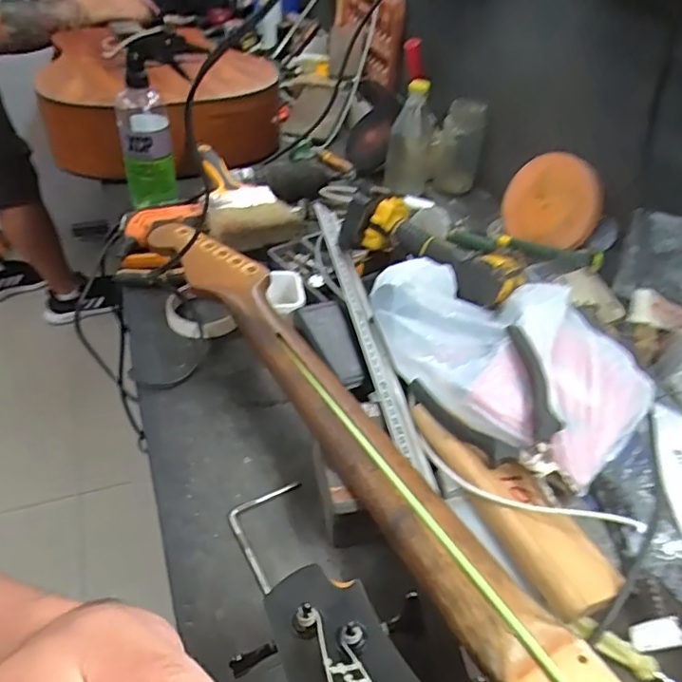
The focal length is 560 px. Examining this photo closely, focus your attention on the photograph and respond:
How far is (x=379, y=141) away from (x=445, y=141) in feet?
0.354

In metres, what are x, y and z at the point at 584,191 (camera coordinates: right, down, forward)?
(0.295, -0.181, 0.681)

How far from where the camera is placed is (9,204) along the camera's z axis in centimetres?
154.9

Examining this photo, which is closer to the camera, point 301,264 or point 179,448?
point 179,448

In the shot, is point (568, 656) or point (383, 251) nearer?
point (568, 656)

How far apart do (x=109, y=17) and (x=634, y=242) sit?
1.118 metres

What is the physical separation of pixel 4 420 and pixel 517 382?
180.1cm

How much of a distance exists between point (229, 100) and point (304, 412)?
0.627 m

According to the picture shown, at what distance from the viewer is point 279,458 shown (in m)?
0.517

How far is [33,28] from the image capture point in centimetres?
118.1

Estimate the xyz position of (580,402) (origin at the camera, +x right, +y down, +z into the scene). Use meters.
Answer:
(0.209, 0.053, 0.489)

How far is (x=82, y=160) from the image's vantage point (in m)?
1.010

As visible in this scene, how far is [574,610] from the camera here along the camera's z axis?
37.8 cm

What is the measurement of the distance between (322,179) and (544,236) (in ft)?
1.208

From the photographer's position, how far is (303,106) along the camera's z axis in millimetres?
1128

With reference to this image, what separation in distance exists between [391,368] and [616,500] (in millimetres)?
225

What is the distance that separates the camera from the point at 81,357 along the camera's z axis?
5.721 feet

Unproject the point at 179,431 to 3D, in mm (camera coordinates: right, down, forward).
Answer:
(-153, 86, 533)

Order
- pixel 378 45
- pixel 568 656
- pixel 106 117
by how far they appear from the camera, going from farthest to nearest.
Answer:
pixel 378 45, pixel 106 117, pixel 568 656

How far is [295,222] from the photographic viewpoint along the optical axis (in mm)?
750

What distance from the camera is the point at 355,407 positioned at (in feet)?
1.592

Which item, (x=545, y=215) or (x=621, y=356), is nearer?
(x=621, y=356)

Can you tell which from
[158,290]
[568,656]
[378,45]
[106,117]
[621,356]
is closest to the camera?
[568,656]
